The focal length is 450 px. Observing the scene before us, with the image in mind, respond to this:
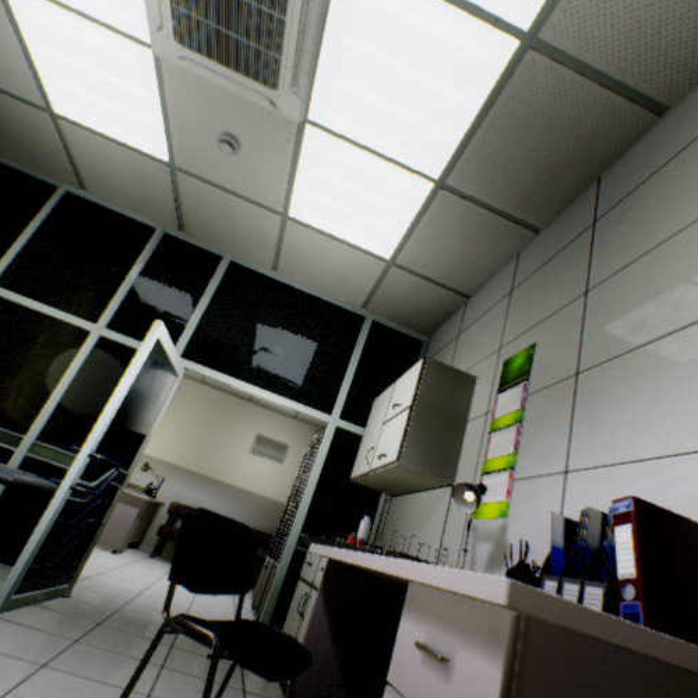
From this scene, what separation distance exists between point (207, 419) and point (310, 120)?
24.2ft

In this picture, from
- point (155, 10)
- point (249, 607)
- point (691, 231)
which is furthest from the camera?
point (249, 607)

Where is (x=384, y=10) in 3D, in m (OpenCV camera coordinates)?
(0.18, -1.69, 2.30)

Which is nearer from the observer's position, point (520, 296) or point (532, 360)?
point (532, 360)

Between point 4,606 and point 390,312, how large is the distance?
3.74 metres

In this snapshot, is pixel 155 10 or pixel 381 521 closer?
pixel 155 10

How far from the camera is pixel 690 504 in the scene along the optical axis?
1329 mm

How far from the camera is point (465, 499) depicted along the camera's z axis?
84.8 inches

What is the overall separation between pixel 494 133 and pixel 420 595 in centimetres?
254

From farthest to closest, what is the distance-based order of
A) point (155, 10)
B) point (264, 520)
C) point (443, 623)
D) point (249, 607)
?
point (264, 520)
point (249, 607)
point (155, 10)
point (443, 623)

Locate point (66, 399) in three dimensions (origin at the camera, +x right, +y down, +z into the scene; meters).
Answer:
(-2.41, 0.44, 3.82)

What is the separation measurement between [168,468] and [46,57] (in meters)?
7.13

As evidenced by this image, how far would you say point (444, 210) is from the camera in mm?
3291

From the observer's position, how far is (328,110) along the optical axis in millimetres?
2889

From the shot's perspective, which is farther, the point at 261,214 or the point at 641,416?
the point at 261,214

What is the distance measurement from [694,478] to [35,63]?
15.0 ft

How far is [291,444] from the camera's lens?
9446 millimetres

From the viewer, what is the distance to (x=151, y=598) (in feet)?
14.1

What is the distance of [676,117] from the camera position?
220 cm

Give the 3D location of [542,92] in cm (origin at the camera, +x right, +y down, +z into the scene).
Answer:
(102, -135, 239)

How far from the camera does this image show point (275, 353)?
4.44 meters

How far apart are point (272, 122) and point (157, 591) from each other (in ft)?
15.5

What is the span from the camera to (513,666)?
2.48ft
